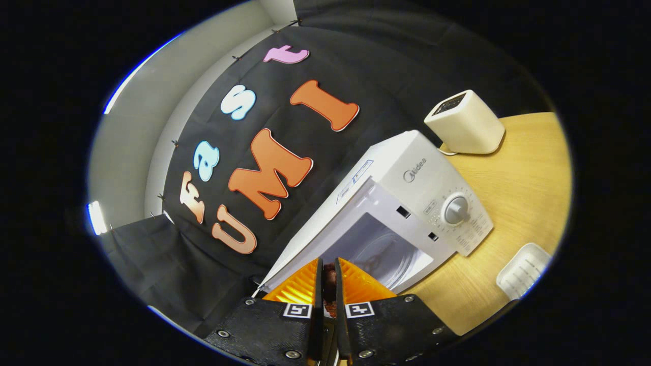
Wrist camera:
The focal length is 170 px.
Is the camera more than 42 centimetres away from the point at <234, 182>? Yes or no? Yes.
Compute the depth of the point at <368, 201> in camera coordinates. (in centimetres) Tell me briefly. 19.0 centimetres or so.
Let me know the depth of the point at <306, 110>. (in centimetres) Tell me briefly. Estimated at 59.3 centimetres.
